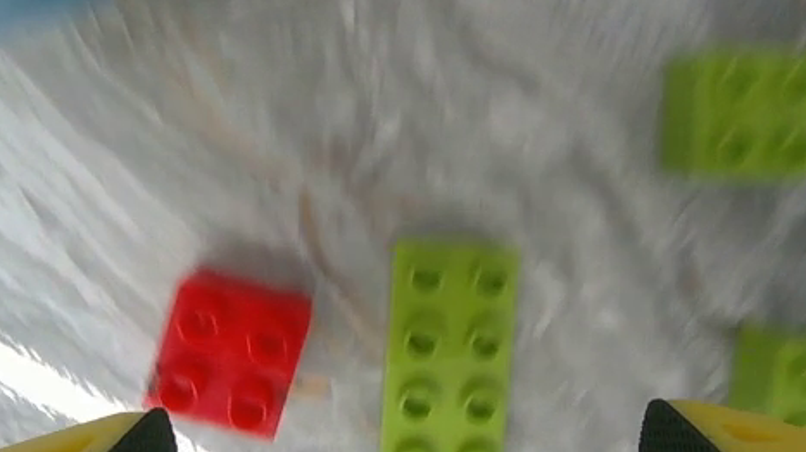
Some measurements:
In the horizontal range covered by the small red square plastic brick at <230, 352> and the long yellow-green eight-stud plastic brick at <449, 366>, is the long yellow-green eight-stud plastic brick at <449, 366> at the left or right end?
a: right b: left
a: right
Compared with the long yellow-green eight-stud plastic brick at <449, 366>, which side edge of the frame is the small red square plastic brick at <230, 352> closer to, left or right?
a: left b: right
a: left
